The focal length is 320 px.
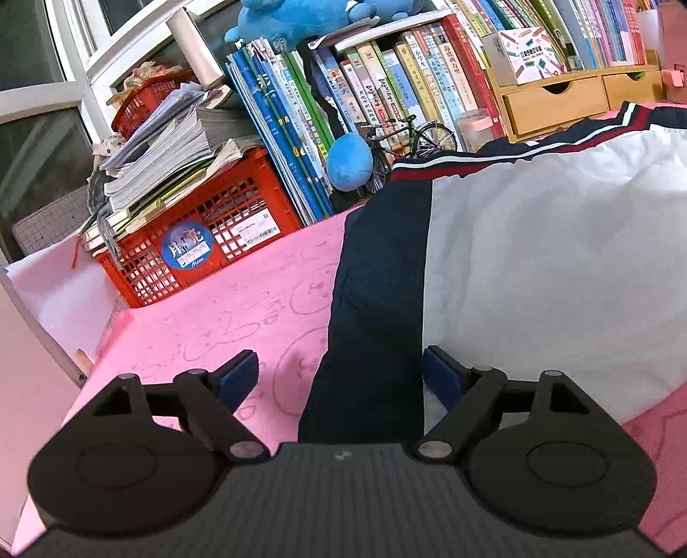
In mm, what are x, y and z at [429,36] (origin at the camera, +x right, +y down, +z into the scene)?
(130, -369, 375)

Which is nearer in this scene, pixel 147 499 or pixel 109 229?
pixel 147 499

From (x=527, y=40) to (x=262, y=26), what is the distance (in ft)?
1.325

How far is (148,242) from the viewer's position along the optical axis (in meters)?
0.450

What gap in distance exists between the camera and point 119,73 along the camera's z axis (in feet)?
1.586

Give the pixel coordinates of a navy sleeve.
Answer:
(369, 352)

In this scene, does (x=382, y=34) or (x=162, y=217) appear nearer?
(x=382, y=34)

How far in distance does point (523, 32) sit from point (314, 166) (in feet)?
1.329

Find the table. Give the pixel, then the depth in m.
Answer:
(241, 309), 0.313 m

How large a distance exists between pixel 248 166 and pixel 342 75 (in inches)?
7.52

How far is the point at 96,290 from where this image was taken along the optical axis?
431mm

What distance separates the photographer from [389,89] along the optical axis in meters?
0.412

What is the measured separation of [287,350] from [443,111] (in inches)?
16.59

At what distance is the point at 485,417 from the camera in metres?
0.071

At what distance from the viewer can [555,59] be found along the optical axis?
35.0cm

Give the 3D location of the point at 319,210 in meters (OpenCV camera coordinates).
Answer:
(-0.035, -0.098, 0.454)

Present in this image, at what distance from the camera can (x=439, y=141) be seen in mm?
426

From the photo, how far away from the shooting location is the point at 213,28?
0.453 meters

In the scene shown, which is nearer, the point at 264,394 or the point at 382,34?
the point at 264,394
